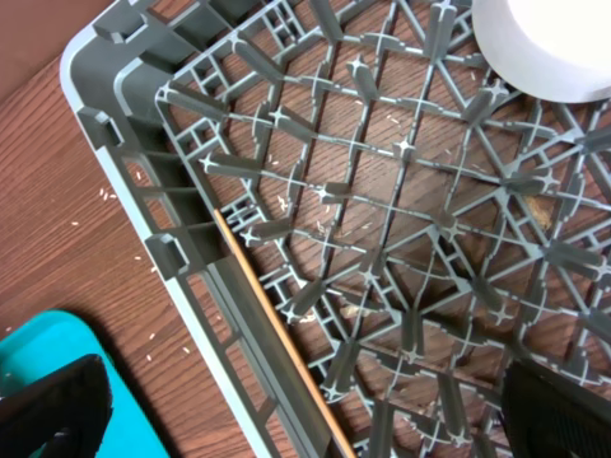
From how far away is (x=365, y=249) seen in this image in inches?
12.64

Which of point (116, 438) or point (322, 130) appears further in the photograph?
point (116, 438)

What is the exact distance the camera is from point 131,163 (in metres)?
0.301

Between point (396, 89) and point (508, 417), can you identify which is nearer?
point (508, 417)

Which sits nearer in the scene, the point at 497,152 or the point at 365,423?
the point at 497,152

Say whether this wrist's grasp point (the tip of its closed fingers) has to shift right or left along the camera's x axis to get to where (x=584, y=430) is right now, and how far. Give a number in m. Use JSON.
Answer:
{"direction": "right", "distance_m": 0.047}

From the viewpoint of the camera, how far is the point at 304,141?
31.9cm

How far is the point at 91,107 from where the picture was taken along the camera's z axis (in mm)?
265

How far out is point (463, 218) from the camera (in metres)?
0.299

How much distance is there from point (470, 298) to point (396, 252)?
0.207 ft

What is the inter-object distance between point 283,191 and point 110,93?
0.145 m

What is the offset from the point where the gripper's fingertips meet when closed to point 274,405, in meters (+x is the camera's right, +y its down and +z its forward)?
(-0.021, 0.086, 0.187)

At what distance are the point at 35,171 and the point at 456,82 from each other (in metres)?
0.386

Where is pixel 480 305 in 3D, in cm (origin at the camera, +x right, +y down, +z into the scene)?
(12.9, 5.7, 30.3)

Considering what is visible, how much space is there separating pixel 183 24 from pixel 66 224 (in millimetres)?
224

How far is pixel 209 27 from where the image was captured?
30.7 centimetres

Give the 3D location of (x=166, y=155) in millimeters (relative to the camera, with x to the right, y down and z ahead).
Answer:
(-107, -56, 315)

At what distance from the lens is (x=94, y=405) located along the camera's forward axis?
89mm

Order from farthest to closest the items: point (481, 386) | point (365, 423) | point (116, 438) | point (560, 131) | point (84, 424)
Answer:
point (116, 438)
point (365, 423)
point (481, 386)
point (560, 131)
point (84, 424)

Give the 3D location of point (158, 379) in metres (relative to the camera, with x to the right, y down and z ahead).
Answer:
(-0.136, 0.139, 0.380)

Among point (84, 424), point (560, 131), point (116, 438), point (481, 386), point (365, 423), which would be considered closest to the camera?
point (84, 424)

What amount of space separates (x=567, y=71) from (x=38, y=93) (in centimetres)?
42.9

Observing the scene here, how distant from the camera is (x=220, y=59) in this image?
1.087 ft

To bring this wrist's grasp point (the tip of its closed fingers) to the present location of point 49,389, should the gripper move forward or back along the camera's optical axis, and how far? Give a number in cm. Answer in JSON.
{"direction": "back", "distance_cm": 2.0}

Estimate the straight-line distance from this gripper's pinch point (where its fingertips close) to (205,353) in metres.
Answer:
0.174

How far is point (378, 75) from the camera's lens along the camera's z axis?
306mm

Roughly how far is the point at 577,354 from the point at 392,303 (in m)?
0.130
